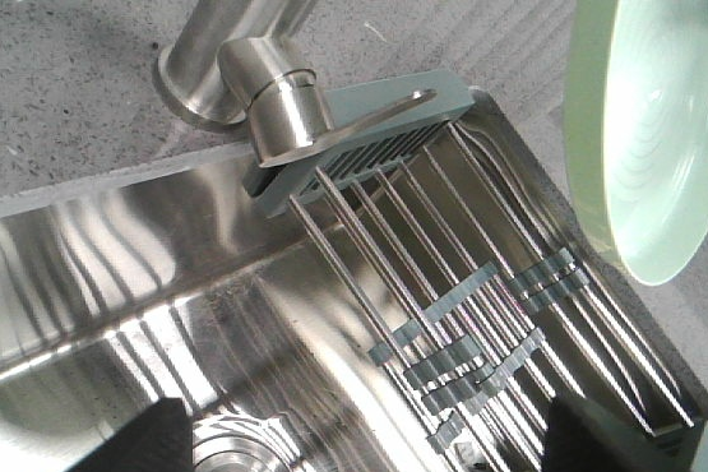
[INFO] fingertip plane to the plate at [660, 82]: 7.5 in
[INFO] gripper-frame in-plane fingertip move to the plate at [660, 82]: right: 5.1 in, then up: 2.0 in
